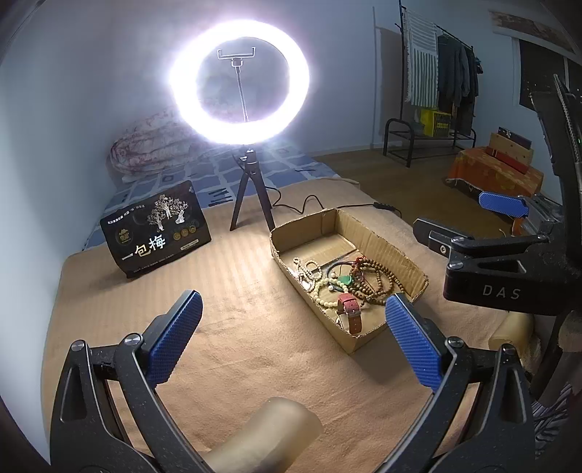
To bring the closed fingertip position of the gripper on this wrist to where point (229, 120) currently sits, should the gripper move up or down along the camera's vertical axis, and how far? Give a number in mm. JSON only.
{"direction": "up", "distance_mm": 246}

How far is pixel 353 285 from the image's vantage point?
0.372m

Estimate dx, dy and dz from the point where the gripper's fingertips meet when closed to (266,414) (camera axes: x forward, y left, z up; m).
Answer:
(0.080, 0.032, -0.198)

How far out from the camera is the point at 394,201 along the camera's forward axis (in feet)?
4.146

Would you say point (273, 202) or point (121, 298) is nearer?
point (121, 298)

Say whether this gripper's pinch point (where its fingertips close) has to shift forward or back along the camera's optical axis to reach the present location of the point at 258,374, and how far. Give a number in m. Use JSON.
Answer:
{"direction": "forward", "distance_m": 0.131}

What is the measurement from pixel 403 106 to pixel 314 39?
1.012 metres

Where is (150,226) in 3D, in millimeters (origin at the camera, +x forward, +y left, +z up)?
(413, 302, 6)

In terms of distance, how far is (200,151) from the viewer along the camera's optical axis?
1079mm

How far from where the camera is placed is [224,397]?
23.2 centimetres

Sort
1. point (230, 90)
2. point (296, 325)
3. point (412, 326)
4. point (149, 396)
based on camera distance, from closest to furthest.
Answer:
point (149, 396) → point (412, 326) → point (296, 325) → point (230, 90)

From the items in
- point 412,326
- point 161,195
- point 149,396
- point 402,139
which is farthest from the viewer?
point 402,139

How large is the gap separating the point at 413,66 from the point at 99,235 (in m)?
2.343

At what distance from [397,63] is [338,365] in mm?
2555

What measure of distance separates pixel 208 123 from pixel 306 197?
1.183 feet

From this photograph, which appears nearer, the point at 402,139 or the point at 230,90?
the point at 230,90

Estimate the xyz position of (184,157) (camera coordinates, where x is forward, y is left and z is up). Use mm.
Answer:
(1048, 564, 380)

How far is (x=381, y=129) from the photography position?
2.034 meters

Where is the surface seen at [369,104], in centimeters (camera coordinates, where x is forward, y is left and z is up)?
(183.5, -74.8, 121.2)

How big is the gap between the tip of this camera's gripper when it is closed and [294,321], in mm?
229

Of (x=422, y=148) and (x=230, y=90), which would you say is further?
(x=422, y=148)

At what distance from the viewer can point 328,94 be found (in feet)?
5.476

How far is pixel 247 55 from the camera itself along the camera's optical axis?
31.0 centimetres

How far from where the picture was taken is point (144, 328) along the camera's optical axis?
31.2cm

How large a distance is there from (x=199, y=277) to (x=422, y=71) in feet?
7.292

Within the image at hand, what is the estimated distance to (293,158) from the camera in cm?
100.0

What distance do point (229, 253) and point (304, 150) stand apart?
1.636 meters
